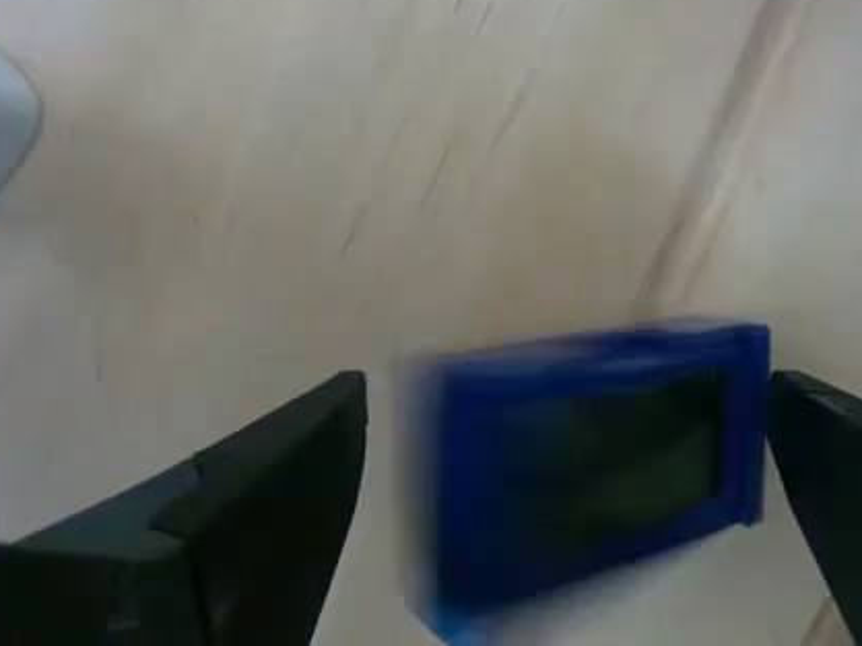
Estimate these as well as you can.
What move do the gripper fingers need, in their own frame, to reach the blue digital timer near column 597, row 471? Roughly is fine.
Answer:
Right by 0.00 m, then down by 0.01 m, then back by 0.01 m.
